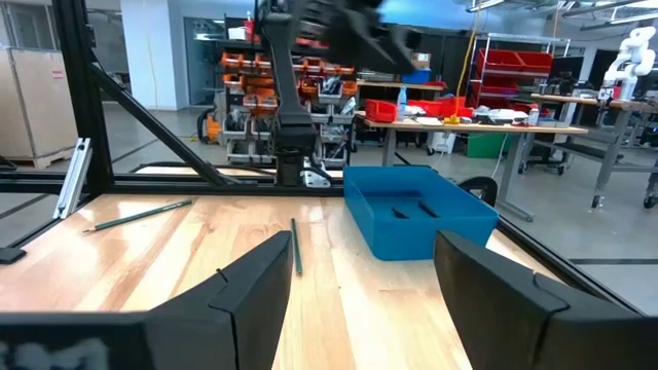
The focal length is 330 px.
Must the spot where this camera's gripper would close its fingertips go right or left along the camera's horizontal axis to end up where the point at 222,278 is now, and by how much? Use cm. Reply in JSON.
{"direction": "left", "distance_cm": 3.4}

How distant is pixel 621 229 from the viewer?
8.776ft

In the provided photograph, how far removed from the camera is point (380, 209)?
0.63 metres

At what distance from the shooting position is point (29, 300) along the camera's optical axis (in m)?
0.34

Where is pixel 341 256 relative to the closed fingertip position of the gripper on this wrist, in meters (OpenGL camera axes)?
(0.005, -0.080, -0.360)

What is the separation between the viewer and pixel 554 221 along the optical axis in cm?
275.4

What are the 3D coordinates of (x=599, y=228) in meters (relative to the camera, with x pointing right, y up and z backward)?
(2.182, -0.342, -2.673)

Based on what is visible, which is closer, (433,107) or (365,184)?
(365,184)

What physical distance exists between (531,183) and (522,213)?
1092 millimetres

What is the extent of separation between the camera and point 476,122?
251.3cm

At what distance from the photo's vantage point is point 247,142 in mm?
2257

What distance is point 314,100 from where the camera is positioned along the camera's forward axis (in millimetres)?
2298

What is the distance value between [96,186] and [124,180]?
0.05 metres

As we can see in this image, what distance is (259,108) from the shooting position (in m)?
2.18

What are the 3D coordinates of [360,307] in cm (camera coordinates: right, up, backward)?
(3.3, -13.5, -36.9)

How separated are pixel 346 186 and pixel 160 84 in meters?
5.27

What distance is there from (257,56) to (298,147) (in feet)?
5.55

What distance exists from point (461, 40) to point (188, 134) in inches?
147.77

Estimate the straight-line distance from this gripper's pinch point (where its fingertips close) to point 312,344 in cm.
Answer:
24.6

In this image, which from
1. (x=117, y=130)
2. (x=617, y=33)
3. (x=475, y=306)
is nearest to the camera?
(x=475, y=306)

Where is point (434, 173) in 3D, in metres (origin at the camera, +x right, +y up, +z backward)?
(0.204, 0.026, -0.658)

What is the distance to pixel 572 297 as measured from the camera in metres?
0.06

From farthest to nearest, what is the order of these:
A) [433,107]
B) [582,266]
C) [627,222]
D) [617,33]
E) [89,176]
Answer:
[617,33], [627,222], [433,107], [582,266], [89,176]

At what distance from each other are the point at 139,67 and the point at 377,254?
219.26 inches

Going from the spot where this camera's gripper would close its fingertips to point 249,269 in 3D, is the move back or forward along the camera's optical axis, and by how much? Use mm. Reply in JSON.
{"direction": "back", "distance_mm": 34}

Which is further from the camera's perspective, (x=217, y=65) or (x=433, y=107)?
(x=217, y=65)

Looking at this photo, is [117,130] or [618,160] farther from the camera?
[117,130]
